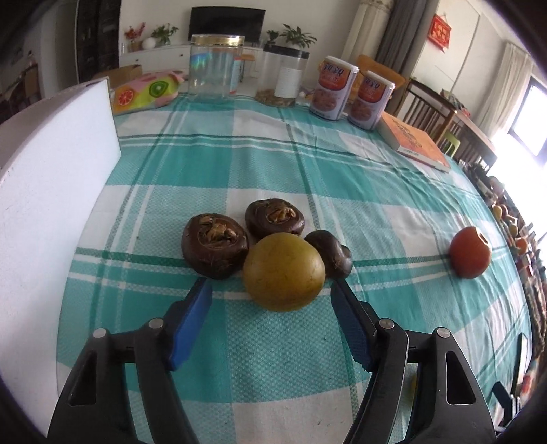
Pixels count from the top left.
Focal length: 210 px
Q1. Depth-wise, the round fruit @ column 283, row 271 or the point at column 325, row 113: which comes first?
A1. the round fruit @ column 283, row 271

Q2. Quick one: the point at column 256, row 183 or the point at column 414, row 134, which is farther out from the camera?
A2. the point at column 414, row 134

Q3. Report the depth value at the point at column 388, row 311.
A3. 14.5 centimeters

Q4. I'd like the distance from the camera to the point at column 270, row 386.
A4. 10.2 centimeters

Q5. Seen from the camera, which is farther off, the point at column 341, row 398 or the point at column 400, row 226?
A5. the point at column 400, row 226

